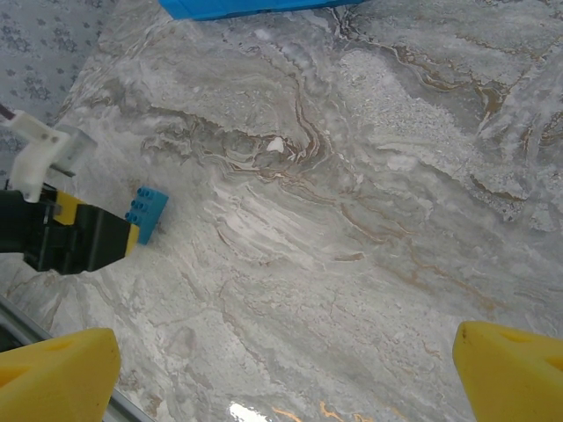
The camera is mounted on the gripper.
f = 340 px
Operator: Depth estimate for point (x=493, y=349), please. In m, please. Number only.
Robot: 0.077
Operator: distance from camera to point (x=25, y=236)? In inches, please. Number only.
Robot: 11.6
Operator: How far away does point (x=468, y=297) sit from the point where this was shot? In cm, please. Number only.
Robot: 23.5
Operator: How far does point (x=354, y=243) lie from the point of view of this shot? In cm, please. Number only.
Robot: 28.7
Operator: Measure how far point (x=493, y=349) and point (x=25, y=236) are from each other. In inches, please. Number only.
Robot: 13.7
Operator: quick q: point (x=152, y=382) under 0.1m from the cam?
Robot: no
